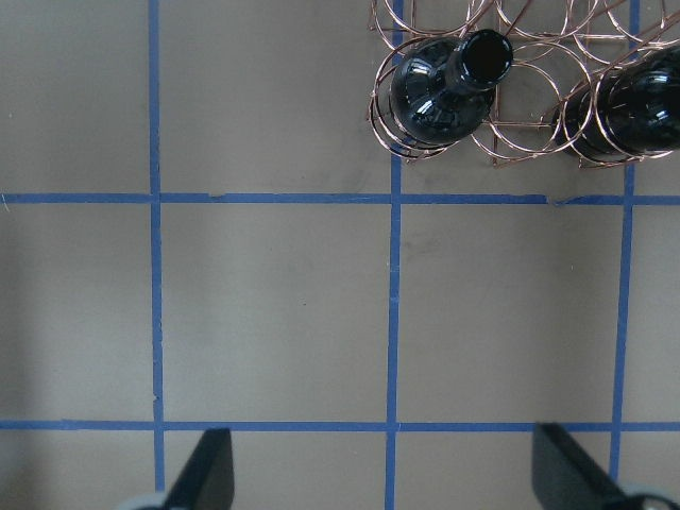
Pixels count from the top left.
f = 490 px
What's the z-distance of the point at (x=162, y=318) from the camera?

51.1 cm.

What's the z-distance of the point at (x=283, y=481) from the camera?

52.4 cm.

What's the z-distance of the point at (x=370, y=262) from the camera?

50.7 cm.

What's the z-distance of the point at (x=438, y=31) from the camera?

48.9 cm.

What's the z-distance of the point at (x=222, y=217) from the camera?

50.3 cm.

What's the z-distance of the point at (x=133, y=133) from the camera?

49.7 cm.

